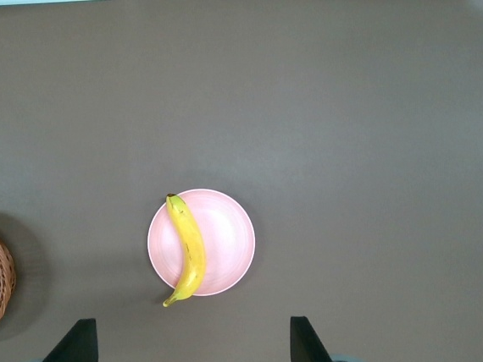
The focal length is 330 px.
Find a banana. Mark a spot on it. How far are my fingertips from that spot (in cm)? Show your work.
Where the fingertips would meet: pixel (194, 323), depth: about 16.4 cm
Banana: pixel (191, 241), depth: about 59.1 cm
Ahead = object depth - fingertip depth = 59.1 - 16.4 = 42.7 cm
Right of the fingertips: about -3.2 cm
Down from the fingertips: about 0.7 cm
Total distance = sqrt(ahead^2 + right^2 + down^2) = sqrt(42.7^2 + (-3.2)^2 + 0.7^2) = 42.8 cm
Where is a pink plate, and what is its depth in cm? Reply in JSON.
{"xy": [225, 224], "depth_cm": 62.0}
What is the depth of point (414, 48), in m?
0.624
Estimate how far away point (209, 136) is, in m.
0.622
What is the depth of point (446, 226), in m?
0.633
